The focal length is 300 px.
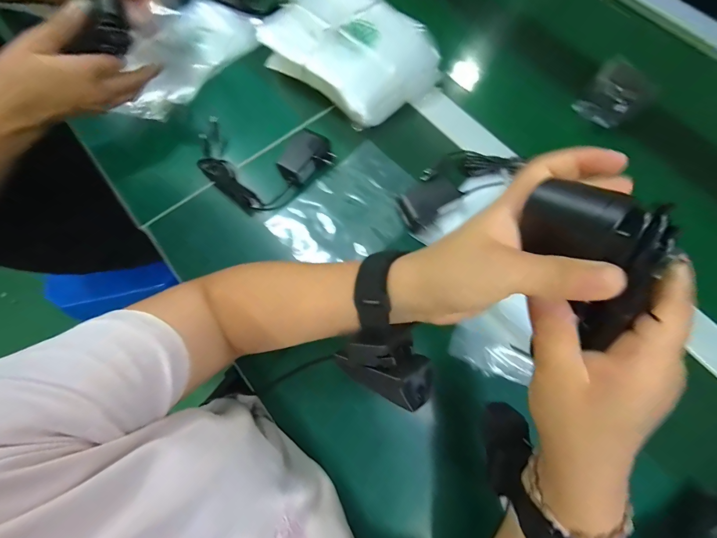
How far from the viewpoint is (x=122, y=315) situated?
0.694 feet

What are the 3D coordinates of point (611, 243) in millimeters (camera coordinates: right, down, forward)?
(112, -11, 134)

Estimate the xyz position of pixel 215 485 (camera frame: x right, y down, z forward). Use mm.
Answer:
(-82, 124, 173)

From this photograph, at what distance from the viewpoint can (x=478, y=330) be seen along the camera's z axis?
1.099ft

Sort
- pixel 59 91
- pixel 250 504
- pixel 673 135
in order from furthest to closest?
pixel 673 135 > pixel 59 91 > pixel 250 504

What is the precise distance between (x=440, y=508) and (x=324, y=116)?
19.82 inches

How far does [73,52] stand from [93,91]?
38 mm

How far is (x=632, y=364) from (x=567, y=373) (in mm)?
27

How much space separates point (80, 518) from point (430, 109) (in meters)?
0.53

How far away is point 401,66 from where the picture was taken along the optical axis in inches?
16.51

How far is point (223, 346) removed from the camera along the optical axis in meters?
0.27

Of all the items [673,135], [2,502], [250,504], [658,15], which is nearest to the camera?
[2,502]

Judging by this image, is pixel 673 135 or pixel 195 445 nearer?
pixel 195 445

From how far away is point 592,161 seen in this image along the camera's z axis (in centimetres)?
16.2

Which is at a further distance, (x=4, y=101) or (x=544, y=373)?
(x=4, y=101)

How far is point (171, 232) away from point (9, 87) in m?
0.20

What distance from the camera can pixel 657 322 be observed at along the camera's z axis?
14.2cm

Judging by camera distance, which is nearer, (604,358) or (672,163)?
(604,358)

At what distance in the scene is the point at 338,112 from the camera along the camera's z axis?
45.9 cm

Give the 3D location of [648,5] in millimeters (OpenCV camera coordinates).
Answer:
(542, -491, 567)

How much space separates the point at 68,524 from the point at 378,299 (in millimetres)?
175

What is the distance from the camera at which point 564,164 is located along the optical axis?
16.8cm

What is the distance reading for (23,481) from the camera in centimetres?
12.6
